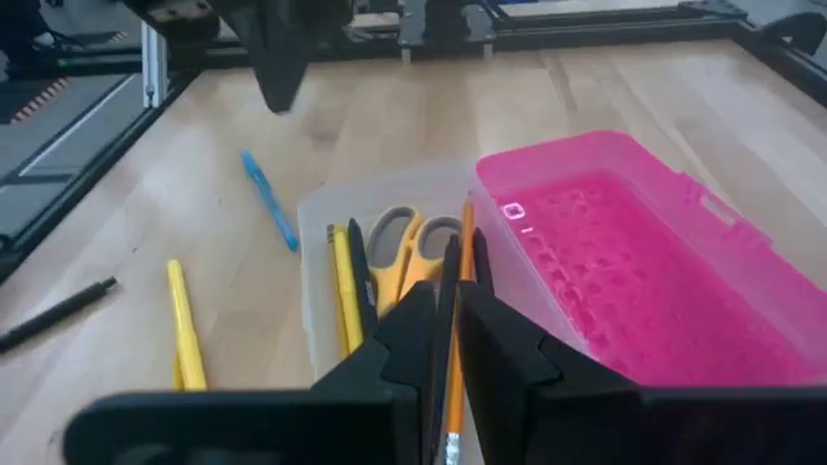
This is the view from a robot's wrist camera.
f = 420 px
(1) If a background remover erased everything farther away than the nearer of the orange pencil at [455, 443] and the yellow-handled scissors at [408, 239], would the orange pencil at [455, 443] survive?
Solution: yes
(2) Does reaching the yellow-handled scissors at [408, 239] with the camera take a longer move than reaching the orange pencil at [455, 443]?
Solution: yes
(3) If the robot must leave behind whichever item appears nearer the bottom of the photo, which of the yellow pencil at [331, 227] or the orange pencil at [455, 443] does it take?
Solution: the yellow pencil
